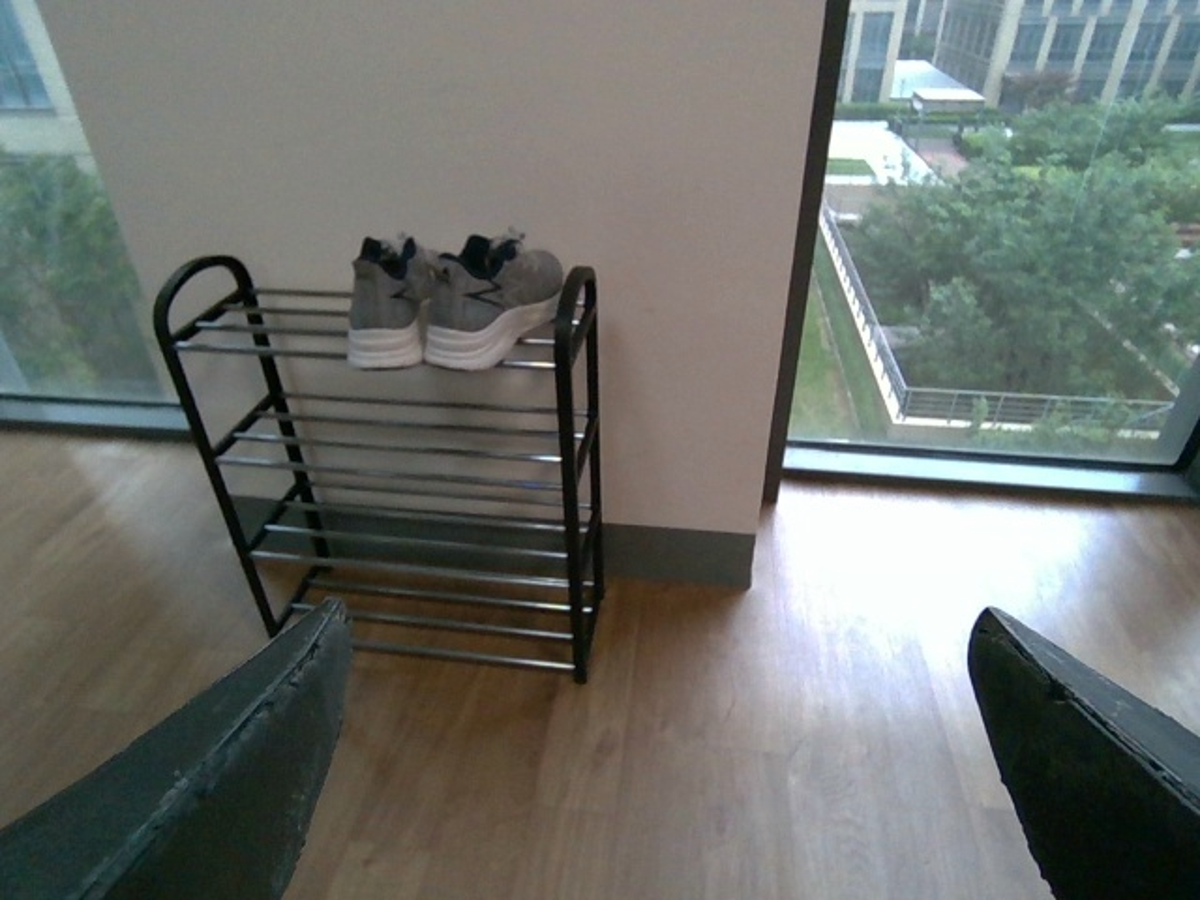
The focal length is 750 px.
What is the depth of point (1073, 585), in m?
1.191
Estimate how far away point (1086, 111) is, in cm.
102.3
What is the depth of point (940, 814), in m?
0.882
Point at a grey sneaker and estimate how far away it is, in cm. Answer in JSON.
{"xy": [497, 289], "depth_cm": 76.8}
